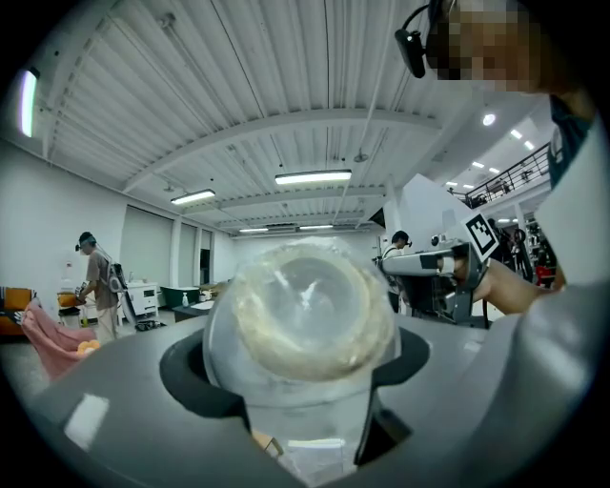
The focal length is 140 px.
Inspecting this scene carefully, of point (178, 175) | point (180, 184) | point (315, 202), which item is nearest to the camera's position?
point (178, 175)

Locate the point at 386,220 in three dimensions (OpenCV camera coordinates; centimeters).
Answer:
(217.4, -56.8, 341.3)

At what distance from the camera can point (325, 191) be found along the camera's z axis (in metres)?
3.225

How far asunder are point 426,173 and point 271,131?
5304 millimetres

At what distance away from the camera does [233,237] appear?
18.368 ft

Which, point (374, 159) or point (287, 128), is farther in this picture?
point (374, 159)

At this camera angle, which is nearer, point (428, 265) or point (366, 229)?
point (428, 265)

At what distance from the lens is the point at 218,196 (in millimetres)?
3207

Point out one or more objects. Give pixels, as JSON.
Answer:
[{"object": "container", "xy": [303, 315]}]

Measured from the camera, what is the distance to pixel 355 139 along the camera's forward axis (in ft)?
5.767

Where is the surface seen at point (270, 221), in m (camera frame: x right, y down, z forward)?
(-1.143, -0.736, 4.966)

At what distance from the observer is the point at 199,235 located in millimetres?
4650

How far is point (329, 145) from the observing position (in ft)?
6.189

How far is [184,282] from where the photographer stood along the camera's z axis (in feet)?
12.806

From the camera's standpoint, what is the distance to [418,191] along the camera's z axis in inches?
136.23

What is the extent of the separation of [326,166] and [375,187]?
4.868ft

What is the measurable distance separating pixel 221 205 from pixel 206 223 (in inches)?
76.96

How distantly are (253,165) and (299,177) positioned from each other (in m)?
0.871
